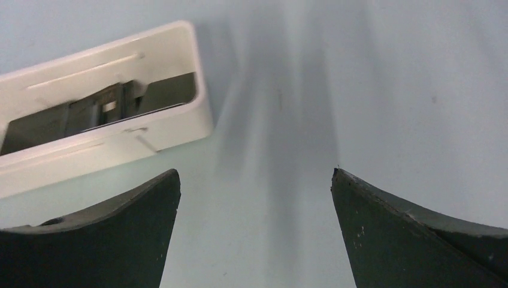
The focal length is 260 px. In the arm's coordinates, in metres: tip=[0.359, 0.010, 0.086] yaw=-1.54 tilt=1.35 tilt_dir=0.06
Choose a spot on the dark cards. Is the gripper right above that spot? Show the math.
Dark cards: pixel (171, 93)
Where the gripper would land: (268, 204)
Offset right in the picture ≈ -0.096 m
Offset up in the picture ≈ 0.113 m
Picture right, in the arm's axes = (cos(yaw), sin(yaw)) = (cos(-1.54), sin(-1.54)) = (0.031, -1.000)
Picture up, in the arm's axes = (-sin(yaw), cos(yaw)) = (1.000, 0.031)
Move = offset right × picture right + offset up × picture up = -0.096 × (0.031, -1.000) + 0.113 × (1.000, 0.031) = (0.110, 0.100) m
Goal = tip + move = (0.359, 0.010) + (0.110, 0.100) = (0.469, 0.110) m
Distance to move = √(0.110² + 0.100²) = 0.149 m
Lined up (within 0.02 m)? 0.149 ≥ 0.02, so no
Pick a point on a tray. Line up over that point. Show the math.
Tray: pixel (120, 147)
Where the gripper would land: (268, 204)
Offset right in the picture ≈ -0.125 m
Offset up in the picture ≈ 0.047 m
Picture right, in the arm's axes = (cos(yaw), sin(yaw)) = (cos(-1.54), sin(-1.54)) = (0.031, -1.000)
Picture up, in the arm's axes = (-sin(yaw), cos(yaw)) = (1.000, 0.031)
Move = offset right × picture right + offset up × picture up = -0.125 × (0.031, -1.000) + 0.047 × (1.000, 0.031) = (0.043, 0.126) m
Goal = tip + move = (0.359, 0.010) + (0.043, 0.126) = (0.402, 0.136) m
Distance to move = √(0.043² + 0.126²) = 0.133 m
Lined up already (within 0.02 m)? 0.133 ≥ 0.02, so no
